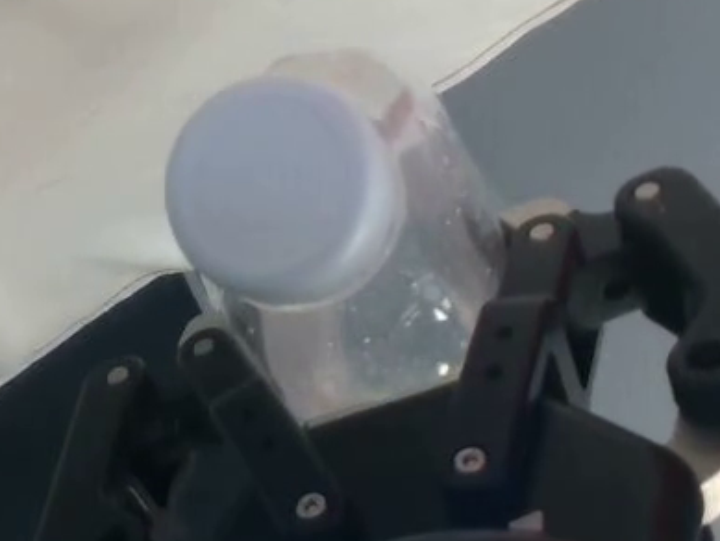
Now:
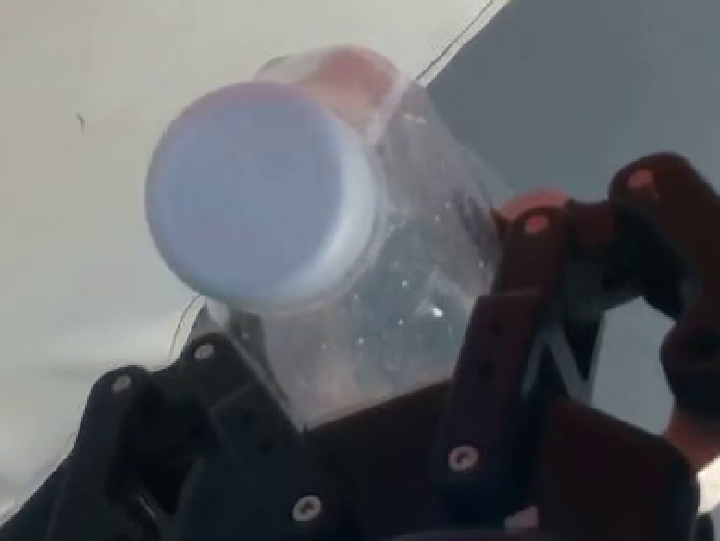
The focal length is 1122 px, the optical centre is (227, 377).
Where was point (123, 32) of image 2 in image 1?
out of view
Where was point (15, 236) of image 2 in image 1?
[154, 111]
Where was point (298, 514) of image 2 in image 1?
moved
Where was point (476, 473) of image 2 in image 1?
moved
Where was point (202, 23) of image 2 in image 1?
out of view
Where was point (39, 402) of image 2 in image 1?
[68, 289]
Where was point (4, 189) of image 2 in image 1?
[176, 57]
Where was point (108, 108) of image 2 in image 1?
out of view
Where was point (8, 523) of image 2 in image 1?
out of view
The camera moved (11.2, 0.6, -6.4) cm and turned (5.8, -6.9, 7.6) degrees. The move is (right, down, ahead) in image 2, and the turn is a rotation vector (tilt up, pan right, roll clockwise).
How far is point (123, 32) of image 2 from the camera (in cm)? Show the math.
In image 1: out of view, so can't triangulate
Depth ~ 41.9 cm
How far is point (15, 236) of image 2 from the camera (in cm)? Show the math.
In image 1: (154, 111)
Lens distortion: small
Corrected for the turn = (154, 111) rotated by (-5.8, 6.9, -7.6) degrees = (263, 232)
Disparity in x = 263 - 15 = 248 px
Pixels from centre = 263 - 227 = 36 px
Depth = (focal length * move right - pixels from centre * move ahead) / disparity = (1122 * 11.2 - 36 * (-6.4)) / 248 = (12566.4 - (-230.4)) / 248 = 12796.8 / 248 = 51.6 cm
